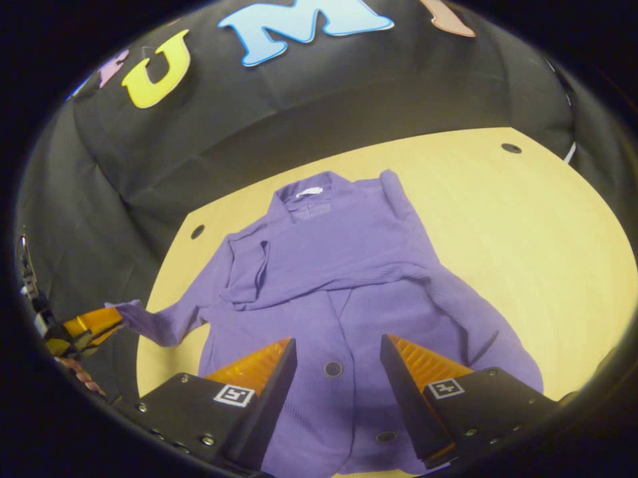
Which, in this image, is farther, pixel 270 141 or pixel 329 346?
pixel 270 141

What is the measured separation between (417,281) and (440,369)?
0.496 ft

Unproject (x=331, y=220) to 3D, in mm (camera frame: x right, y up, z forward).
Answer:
(18, 31, 319)

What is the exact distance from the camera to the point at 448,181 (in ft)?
1.01

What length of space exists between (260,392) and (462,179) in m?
0.41

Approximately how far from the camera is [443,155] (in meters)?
0.36

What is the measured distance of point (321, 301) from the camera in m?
0.24

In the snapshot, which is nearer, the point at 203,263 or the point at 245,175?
the point at 203,263

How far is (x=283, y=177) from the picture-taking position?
53.0cm

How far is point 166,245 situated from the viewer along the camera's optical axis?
2.839 feet

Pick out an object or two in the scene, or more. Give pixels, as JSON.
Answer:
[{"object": "pale yellow wood-grain table", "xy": [524, 219]}]

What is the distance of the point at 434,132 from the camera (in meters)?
0.42

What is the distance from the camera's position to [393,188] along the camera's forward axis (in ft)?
0.94

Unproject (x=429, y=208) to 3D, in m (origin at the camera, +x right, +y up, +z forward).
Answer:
(0.167, 0.054, 0.288)

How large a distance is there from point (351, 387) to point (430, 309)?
0.411 feet

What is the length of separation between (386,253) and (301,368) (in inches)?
7.24

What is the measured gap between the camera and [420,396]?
5.9cm

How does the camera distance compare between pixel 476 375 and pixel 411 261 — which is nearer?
pixel 476 375
